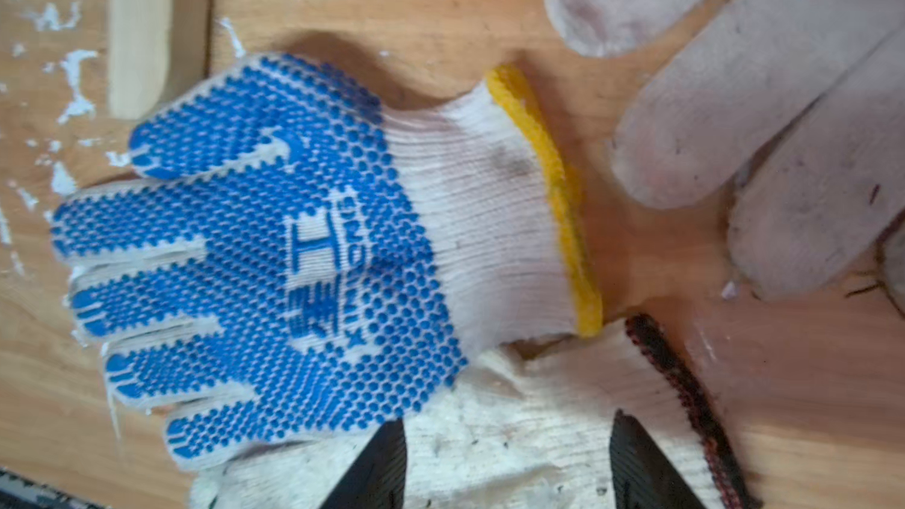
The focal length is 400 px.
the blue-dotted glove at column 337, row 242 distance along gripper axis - 0.055 m
